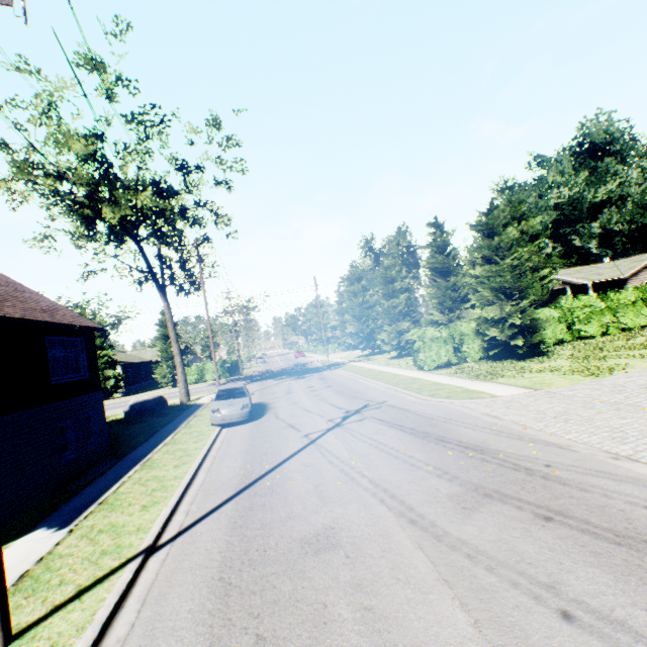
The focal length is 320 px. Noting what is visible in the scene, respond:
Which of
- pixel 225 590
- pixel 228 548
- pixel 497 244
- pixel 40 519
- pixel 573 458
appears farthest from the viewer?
pixel 497 244

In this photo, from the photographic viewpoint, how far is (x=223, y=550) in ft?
18.3

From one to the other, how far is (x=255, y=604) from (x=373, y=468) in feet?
13.5

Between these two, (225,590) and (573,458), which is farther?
(573,458)

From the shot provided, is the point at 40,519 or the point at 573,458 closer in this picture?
the point at 573,458

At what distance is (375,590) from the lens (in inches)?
163

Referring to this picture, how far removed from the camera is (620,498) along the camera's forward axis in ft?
16.8

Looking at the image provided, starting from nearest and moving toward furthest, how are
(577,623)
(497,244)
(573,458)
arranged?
(577,623) → (573,458) → (497,244)

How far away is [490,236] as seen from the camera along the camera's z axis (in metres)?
20.2

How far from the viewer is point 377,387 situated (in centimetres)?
1856

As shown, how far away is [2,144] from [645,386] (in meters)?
33.9

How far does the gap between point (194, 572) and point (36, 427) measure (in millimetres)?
11681

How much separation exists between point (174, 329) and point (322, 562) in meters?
24.9

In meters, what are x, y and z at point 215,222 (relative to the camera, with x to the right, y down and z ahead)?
(-8.04, -7.52, 24.17)

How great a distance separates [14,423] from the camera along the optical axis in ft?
37.7

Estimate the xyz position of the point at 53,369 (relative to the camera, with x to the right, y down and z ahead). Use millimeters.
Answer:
(-14394, 2448, 17219)

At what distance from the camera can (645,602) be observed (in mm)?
3391

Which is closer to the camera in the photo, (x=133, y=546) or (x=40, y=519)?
(x=133, y=546)

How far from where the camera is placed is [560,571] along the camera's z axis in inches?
155

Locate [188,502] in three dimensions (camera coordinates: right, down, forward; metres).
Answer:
(-3.21, 4.27, 7.69)

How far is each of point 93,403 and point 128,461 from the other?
6.93m

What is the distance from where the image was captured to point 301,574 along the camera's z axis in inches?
184

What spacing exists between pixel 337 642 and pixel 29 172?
28290 mm
